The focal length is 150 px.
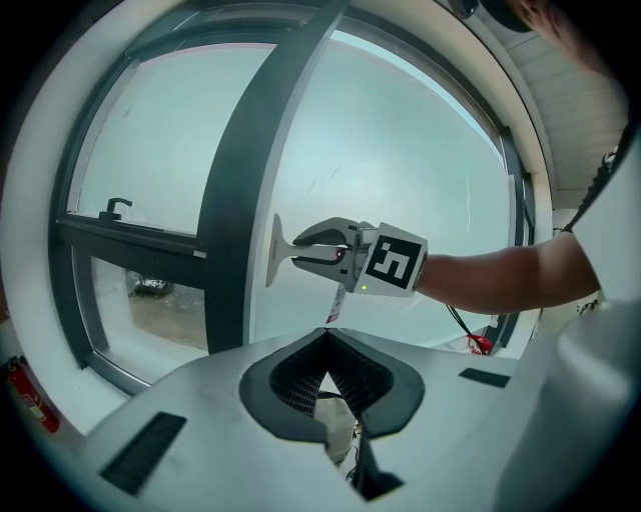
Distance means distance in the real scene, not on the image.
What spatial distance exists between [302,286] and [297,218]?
174 mm

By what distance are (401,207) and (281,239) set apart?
36.8 cm

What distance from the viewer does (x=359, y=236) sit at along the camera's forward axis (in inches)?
8.56

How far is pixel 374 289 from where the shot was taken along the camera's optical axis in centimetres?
17.0

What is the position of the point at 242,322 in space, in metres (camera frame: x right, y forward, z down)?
(-0.149, 0.244, 0.125)

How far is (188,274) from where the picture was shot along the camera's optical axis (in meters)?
0.241

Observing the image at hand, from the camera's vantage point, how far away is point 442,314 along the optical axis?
554 mm

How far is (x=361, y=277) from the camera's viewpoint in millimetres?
182

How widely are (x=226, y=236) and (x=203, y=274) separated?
9.9 cm

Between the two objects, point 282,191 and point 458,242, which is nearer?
point 282,191

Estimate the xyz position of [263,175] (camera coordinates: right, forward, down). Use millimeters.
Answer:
(-100, 224, -131)

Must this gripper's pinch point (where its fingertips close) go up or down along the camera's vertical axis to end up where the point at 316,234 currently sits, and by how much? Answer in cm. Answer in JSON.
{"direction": "up", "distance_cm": 8.6}

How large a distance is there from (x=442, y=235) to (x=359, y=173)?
1.302ft

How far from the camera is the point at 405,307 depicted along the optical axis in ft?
1.584

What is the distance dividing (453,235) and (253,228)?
0.698 metres

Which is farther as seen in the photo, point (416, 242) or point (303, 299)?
point (303, 299)

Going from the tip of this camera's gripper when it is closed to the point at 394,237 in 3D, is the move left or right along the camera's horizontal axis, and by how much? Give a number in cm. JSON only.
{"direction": "right", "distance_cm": 7.4}

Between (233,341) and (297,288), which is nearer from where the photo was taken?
(233,341)

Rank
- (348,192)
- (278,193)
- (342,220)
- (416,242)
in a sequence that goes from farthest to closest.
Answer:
(348,192) → (278,193) → (342,220) → (416,242)

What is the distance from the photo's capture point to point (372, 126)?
14.79 inches

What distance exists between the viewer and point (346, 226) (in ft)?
0.757

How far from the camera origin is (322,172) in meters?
0.360

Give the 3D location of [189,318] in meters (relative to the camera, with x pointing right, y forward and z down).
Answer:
(-0.312, 0.267, 0.149)

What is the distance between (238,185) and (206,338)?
293 millimetres

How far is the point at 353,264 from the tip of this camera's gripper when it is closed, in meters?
0.119

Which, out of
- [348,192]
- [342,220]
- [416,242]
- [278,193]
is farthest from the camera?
[348,192]

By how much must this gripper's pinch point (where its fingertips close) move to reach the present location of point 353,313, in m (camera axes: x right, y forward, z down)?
(0.078, 0.322, 0.124)
